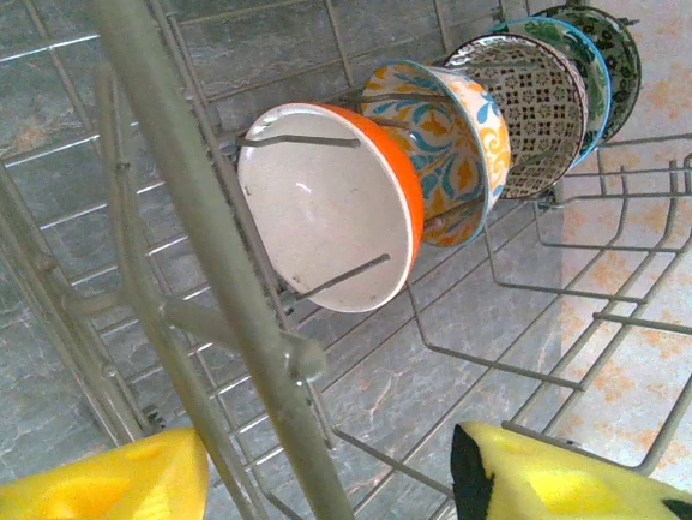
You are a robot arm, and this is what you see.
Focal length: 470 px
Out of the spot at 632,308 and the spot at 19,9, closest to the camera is the spot at 19,9.
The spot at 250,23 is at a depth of 306 millimetres.
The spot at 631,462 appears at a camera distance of 625 millimetres.
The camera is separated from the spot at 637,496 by 63 millimetres.
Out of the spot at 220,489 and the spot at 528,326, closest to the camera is the spot at 220,489.
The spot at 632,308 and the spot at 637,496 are 627 millimetres apart.
